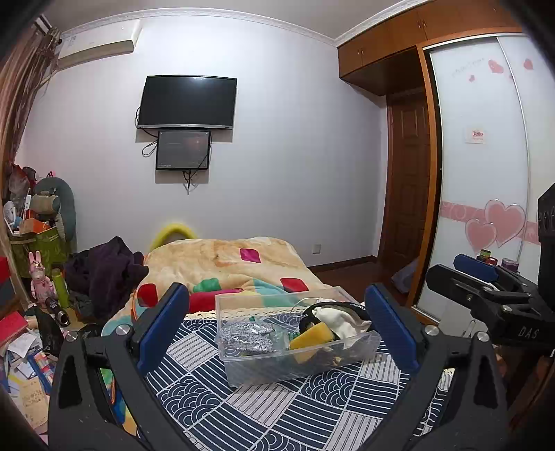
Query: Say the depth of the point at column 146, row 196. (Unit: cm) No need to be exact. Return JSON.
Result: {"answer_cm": 135}
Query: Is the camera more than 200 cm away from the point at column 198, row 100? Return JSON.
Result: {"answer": false}
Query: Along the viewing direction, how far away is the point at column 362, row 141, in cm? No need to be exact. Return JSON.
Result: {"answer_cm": 204}
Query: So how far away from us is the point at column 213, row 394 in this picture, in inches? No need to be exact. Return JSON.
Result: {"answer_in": 8}
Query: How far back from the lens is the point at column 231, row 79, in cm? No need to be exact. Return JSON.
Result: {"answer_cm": 134}
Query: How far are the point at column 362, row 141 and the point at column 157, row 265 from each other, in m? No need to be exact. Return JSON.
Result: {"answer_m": 2.17}
